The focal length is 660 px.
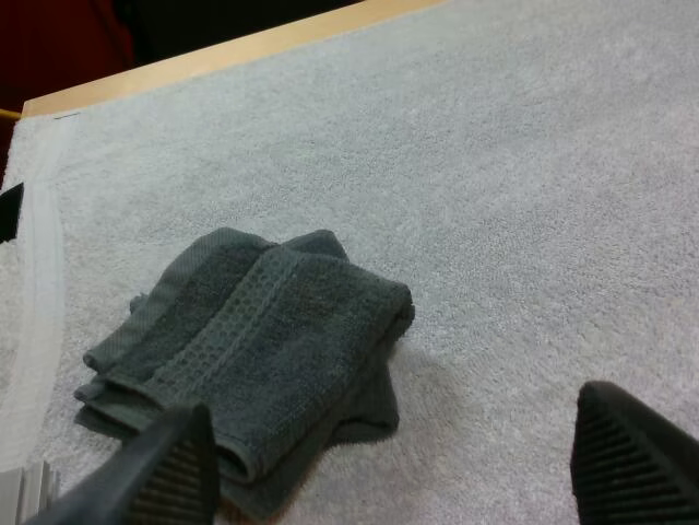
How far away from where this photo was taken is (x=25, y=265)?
0.510 meters

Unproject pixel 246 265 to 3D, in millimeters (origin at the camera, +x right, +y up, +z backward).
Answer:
(-70, 6, -398)

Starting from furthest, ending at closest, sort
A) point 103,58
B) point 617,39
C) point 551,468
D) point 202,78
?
point 103,58
point 202,78
point 617,39
point 551,468

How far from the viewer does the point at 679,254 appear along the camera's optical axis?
39.7 centimetres

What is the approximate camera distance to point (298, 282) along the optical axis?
1.255ft

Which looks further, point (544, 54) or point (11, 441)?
point (544, 54)

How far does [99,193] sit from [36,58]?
614 millimetres

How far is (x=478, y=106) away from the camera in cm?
53.0

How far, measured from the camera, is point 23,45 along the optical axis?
100.9cm

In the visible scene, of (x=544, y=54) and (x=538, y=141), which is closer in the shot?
(x=538, y=141)

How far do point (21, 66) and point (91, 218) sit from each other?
25.23 inches

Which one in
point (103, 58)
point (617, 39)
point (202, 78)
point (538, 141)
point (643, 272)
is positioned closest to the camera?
point (643, 272)

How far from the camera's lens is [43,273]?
1.637 feet

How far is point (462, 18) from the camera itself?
2.046 feet

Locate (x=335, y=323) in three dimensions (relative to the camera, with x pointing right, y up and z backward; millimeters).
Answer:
(-15, -26, -357)

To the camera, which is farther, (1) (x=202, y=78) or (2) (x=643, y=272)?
(1) (x=202, y=78)

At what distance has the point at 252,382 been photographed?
0.344 metres

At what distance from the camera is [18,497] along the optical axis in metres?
0.357

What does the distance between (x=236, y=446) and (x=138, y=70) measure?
0.517 m

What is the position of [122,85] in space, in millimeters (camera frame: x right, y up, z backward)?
(-243, 191, -678)

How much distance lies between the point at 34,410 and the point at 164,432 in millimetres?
372

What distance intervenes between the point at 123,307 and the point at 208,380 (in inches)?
5.44

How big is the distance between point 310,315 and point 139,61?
976 mm
